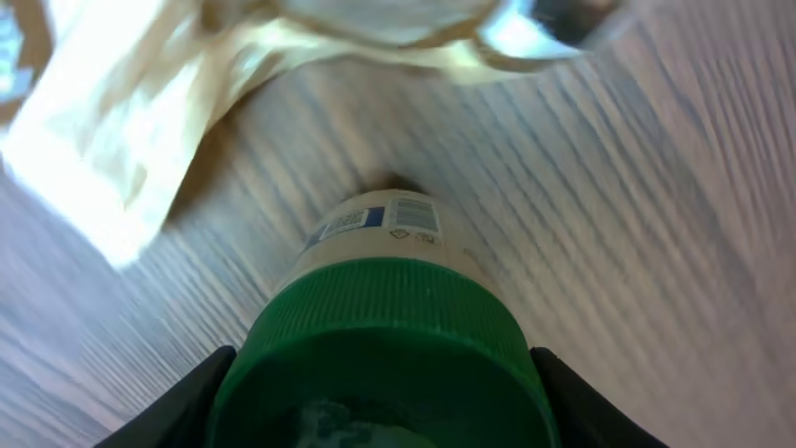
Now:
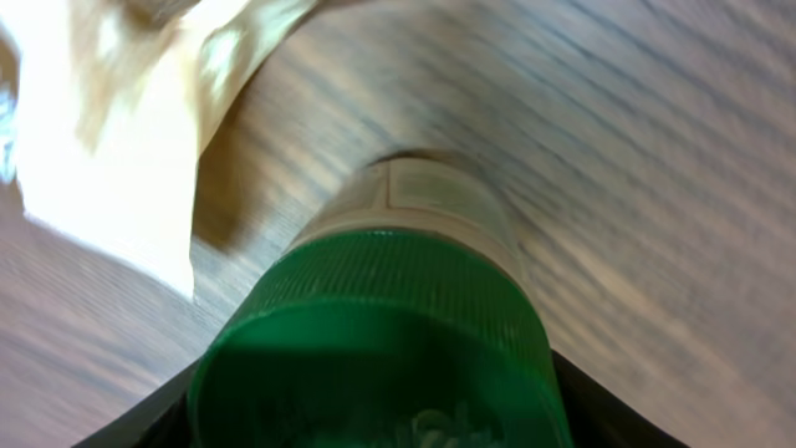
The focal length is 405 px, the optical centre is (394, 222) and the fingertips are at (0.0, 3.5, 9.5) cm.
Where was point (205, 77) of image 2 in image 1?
[231, 76]
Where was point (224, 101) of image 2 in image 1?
[232, 100]
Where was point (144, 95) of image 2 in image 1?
[174, 79]
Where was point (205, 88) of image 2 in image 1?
[227, 85]
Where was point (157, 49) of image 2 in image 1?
[204, 45]
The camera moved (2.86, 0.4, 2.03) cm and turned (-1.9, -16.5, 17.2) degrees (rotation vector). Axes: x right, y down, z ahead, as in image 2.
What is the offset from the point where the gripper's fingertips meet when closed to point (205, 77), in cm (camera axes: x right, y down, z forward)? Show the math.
Same point in image 1: (231, 76)
Lens distortion: small
With the camera's turn undone = (231, 76) rotated by (1.9, 16.5, -17.2) degrees = (319, 108)
Disparity in x = 319 − 205 = 114 px
Pixels from centre = 319 − 394 = -75 px
Depth = (focal length × move right − pixels from centre × move ahead) / disparity = (405 × 2.86 − (-75) × 2.03) / 114 = (1158.3 − (-152.25)) / 114 = 1310.55 / 114 = 11.5 cm
Right of the camera = (x − centre x) × depth / focal length = (205 − 394) × 11.5 / 405 = -5.4 cm
Down from the camera = (y − centre y) × depth / focal length = (77 − 222) × 11.5 / 405 = -4.1 cm
Offset = (right, down, depth) − fingertips = (-5.4, -4.1, 11.5) − (0.0, 3.5, 9.5) = (-5.4, -7.6, 2.0) cm
Between the fingers? no
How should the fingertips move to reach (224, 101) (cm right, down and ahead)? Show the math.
Same point in image 1: (232, 100)
Lens distortion: small
With the camera's turn undone = (232, 100) rotated by (1.9, 16.5, -17.2) degrees = (326, 129)
Disparity in x = 326 − 224 = 102 px
Pixels from centre = 326 − 394 = -68 px
Depth = (focal length × move right − pixels from centre × move ahead) / disparity = (405 × 2.86 − (-68) × 2.03) / 102 = (1158.3 − (-138.04)) / 102 = 1296.34 / 102 = 12.7 cm
Right of the camera = (x − centre x) × depth / focal length = (224 − 394) × 12.7 / 405 = -5.3 cm
Down from the camera = (y − centre y) × depth / focal length = (101 − 222) × 12.7 / 405 = -3.8 cm
Offset = (right, down, depth) − fingertips = (-5.3, -3.8, 12.7) − (0.0, 3.5, 9.5) = (-5.3, -7.3, 3.2) cm
Between the fingers? no
